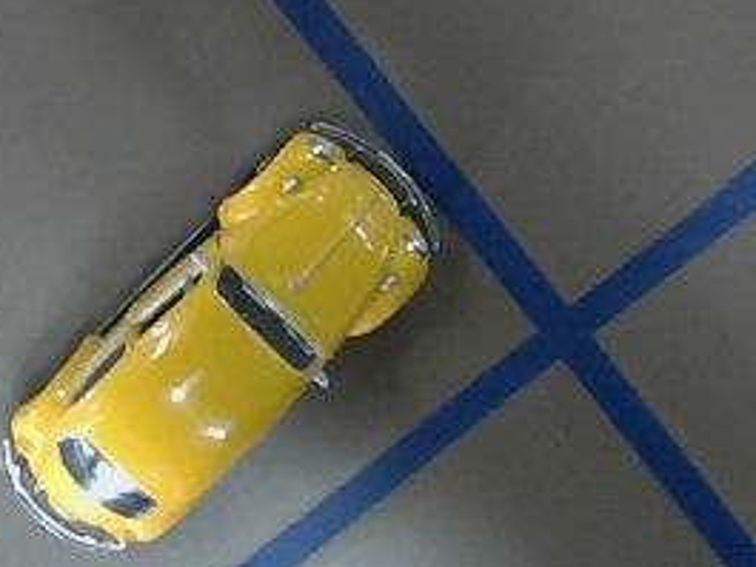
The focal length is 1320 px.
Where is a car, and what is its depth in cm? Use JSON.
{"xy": [323, 243], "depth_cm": 31.1}
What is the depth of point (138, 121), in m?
0.331
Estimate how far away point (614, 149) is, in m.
0.337
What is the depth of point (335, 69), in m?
0.330
